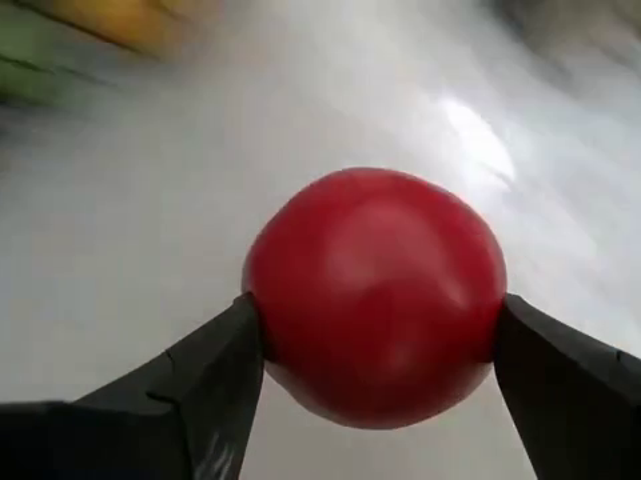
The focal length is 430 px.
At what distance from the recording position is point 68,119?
28.9 centimetres

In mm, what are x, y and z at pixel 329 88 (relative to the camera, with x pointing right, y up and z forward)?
(5, 88, 253)

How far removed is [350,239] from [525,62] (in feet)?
0.646

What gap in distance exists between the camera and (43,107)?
29.2 cm

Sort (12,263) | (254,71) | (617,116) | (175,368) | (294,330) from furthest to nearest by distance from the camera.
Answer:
(12,263)
(254,71)
(617,116)
(294,330)
(175,368)

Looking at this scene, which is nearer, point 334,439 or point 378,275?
point 378,275

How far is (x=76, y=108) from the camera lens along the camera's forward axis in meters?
0.288

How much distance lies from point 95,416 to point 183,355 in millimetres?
30

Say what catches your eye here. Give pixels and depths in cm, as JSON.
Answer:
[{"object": "round red fruit", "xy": [371, 294], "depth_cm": 8.8}]

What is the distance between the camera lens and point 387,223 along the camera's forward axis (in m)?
0.092

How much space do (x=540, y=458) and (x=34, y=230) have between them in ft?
1.068

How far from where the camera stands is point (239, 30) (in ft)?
0.855

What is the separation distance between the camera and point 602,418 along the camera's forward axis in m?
0.063

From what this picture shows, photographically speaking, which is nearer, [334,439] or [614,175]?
[614,175]

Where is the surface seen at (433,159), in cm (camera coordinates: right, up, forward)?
(6.4, 4.5, 24.2)

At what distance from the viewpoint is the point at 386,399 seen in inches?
3.57

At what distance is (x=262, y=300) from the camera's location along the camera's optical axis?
9.8cm

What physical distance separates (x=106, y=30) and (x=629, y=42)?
0.941ft
